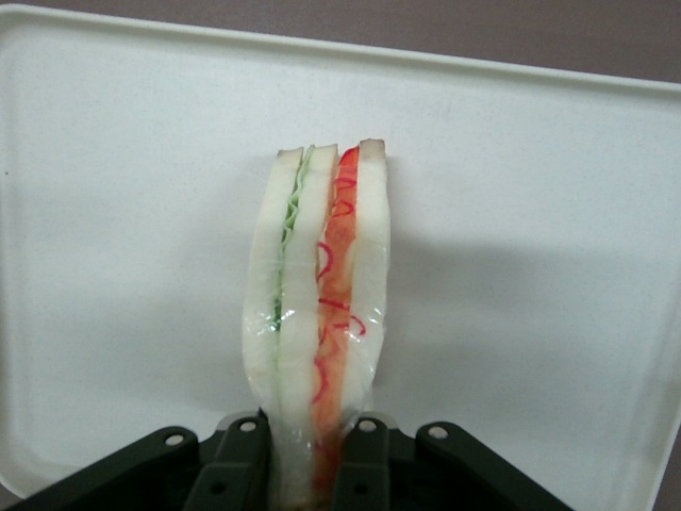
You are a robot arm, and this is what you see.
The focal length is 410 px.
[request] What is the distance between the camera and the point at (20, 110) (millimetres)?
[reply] I'd estimate 206 millimetres.
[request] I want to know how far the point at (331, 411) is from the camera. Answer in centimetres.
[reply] It's about 12.0 centimetres away.
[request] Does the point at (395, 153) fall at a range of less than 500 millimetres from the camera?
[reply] Yes
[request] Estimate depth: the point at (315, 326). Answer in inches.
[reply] It's 5.2 inches away.
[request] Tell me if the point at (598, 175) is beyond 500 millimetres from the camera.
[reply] No
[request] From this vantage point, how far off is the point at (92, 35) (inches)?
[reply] Maybe 7.8 inches.
